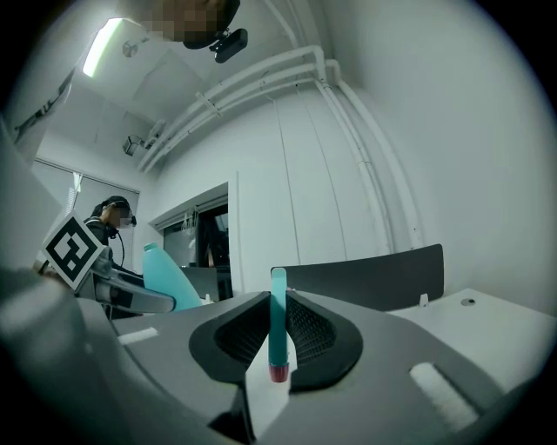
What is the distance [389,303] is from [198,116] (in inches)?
93.63

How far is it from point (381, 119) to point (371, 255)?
1.000m

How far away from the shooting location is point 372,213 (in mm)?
695

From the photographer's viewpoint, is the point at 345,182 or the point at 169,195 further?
the point at 169,195

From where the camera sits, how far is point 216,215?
161.6cm

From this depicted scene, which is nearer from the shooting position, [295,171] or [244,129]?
[295,171]

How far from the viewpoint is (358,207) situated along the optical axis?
0.759m

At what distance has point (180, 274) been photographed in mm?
176

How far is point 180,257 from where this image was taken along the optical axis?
5.711 ft

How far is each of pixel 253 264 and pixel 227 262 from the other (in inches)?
30.16

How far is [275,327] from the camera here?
0.309ft

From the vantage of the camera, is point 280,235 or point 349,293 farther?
point 280,235

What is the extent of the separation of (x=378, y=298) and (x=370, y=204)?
523mm

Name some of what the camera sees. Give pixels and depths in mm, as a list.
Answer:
- bottle [171,279]: 159 mm

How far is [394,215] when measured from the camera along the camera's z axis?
2.134 feet

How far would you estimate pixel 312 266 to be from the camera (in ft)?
1.842

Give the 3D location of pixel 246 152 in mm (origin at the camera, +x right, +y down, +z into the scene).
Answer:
(-312, -689, 1152)

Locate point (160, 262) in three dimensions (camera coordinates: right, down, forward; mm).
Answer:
(-182, 58, 157)
